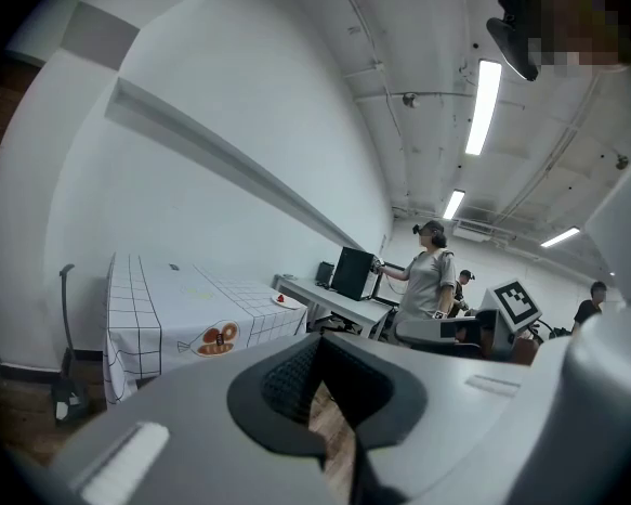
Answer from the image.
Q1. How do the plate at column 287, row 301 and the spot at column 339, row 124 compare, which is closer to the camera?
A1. The plate at column 287, row 301.

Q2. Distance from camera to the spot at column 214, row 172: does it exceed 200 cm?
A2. No.

